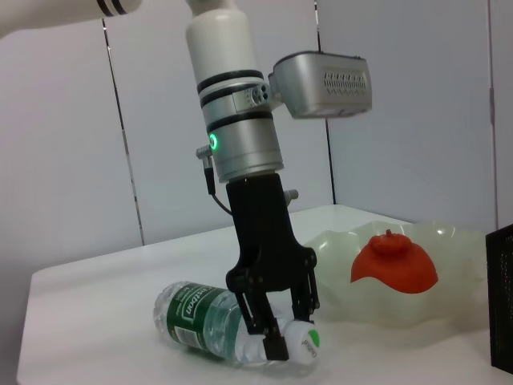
Operator: What's the grasp width for the cap located at [301, 334]?
Robot: approximately 0.028 metres
